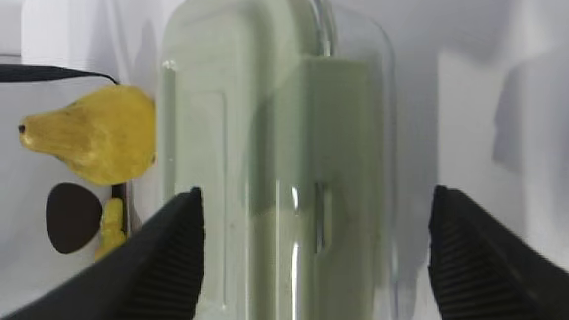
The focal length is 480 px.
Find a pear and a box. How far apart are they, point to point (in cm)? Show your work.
Pear: at (94, 137), depth ≈ 31.7 cm
Box: at (288, 196), depth ≈ 13.1 cm
Offset across the image ≈ 13.7 cm
Depth offset = 31.7 - 13.1 = 18.6 cm
Straight-line distance = √(offset across the image² + depth offset²) = √(13.7² + 18.6²) = 23.1 cm
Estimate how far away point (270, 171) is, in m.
0.134
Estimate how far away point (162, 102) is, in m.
0.190
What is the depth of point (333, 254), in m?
0.133
